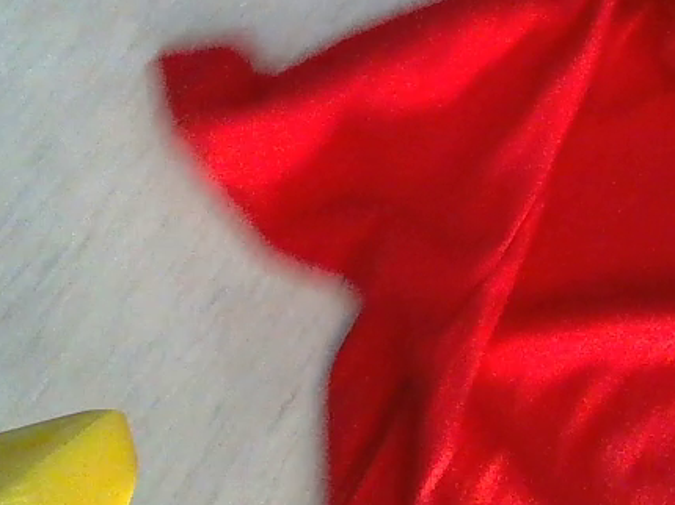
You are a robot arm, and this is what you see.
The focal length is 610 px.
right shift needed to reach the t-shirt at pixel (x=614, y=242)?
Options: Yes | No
Yes
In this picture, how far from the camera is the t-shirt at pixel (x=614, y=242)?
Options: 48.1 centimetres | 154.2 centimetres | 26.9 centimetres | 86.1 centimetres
26.9 centimetres
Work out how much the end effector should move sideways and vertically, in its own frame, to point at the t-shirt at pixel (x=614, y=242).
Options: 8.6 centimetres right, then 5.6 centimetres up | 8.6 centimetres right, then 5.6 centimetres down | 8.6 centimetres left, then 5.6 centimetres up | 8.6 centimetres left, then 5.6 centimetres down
8.6 centimetres right, then 5.6 centimetres down
